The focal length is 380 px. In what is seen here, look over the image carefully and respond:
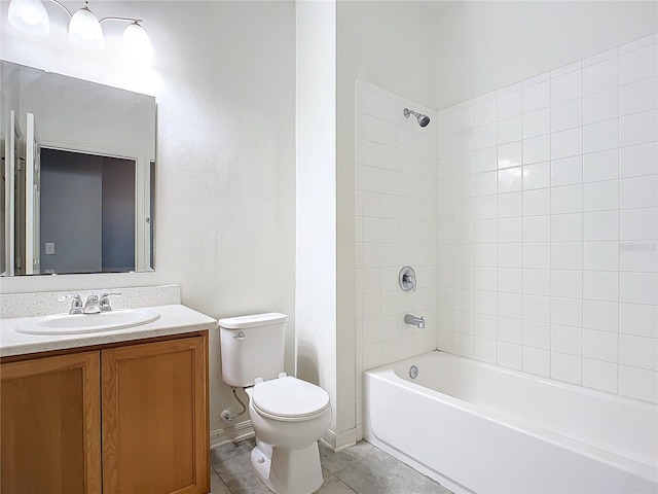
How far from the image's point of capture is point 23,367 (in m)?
1.23

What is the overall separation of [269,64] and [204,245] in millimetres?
1197

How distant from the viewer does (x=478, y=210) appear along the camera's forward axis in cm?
244

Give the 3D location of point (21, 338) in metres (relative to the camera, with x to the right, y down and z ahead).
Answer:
(-1.04, 0.31, 1.29)

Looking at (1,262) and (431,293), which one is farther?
(431,293)

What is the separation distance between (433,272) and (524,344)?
0.73 metres

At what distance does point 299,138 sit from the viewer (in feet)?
7.97

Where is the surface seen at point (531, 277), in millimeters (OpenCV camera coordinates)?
(1158, 174, 2180)

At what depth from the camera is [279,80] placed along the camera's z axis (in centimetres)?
240

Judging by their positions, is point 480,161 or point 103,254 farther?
point 480,161

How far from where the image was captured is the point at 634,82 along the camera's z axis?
5.95 ft

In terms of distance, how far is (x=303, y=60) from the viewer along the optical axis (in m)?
2.40

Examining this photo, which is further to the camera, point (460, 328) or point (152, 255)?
point (460, 328)

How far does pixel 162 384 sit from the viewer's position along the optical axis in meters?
1.50

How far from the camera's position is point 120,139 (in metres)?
1.87

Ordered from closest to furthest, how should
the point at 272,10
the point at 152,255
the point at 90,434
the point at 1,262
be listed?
the point at 90,434 → the point at 1,262 → the point at 152,255 → the point at 272,10

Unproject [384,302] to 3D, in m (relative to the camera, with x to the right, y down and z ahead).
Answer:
(0.34, 0.34, 2.35)

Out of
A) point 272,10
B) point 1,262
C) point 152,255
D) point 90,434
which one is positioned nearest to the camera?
point 90,434

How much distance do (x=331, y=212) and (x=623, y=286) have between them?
4.90 feet

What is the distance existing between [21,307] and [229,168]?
1178 mm

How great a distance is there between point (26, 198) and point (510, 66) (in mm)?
2633

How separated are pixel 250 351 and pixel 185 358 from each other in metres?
0.52

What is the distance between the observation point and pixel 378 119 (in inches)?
92.2
